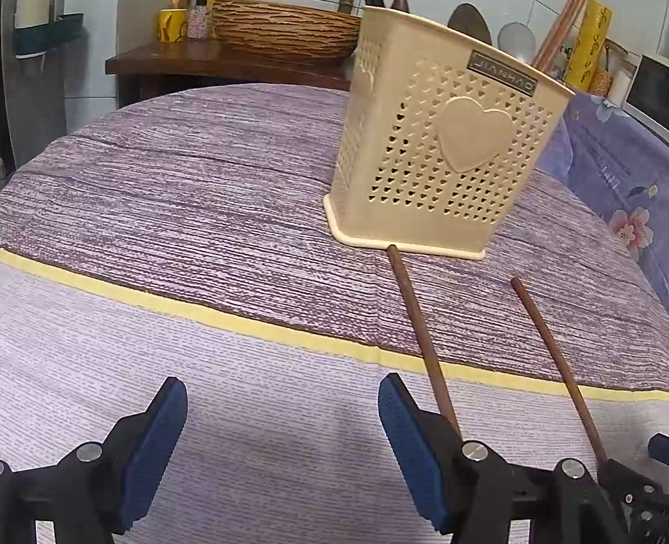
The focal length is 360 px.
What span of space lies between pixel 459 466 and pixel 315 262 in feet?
0.542

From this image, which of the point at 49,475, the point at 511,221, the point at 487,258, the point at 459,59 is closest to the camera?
the point at 49,475

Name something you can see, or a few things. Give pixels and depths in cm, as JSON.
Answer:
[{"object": "beige perforated utensil holder", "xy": [443, 144], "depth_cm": 20.2}, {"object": "table", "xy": [164, 221], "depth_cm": 21.9}, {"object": "woven bowl", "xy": [282, 30], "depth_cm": 63.6}]

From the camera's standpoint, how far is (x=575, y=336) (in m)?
0.245

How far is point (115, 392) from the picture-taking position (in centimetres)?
13.0

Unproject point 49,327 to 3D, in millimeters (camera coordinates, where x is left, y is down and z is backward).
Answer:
(143, 28, -139)

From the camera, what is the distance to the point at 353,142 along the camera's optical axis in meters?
0.217

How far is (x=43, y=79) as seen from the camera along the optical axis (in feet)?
1.794

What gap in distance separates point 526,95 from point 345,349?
0.187 metres

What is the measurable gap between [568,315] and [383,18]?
26.2cm

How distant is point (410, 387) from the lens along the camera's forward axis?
175 millimetres

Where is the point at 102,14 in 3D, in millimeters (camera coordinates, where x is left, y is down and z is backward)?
(510, -624, -554)

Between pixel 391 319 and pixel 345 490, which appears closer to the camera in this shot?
pixel 345 490

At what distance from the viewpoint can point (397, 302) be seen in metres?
0.218

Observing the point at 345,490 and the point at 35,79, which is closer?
the point at 345,490

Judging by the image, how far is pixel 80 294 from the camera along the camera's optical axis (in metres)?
0.160

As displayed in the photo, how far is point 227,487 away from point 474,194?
0.227m

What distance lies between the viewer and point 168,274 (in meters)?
0.188
